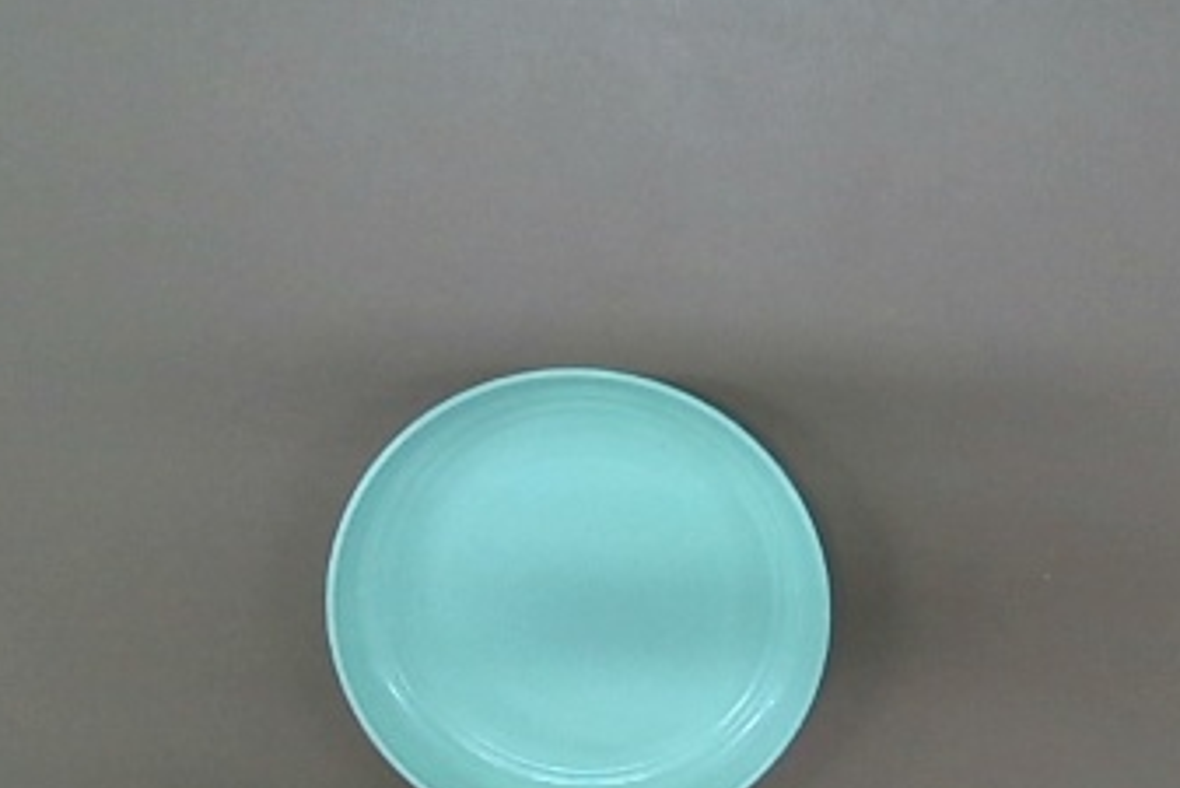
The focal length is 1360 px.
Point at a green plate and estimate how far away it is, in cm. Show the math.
Position in the image: (572, 562)
Edge pixels: (403, 433), (752, 782)
Span in the image = √((752 − 403)² + (782 − 433)²) = 494 px
Actual span ≈ 19.7 cm
Depth = focal length × actual span / span in the image = 1360 × 19.7 / 494 = 54.2 cm
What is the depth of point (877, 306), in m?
0.54
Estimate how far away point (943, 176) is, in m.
0.53
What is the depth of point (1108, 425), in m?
0.55
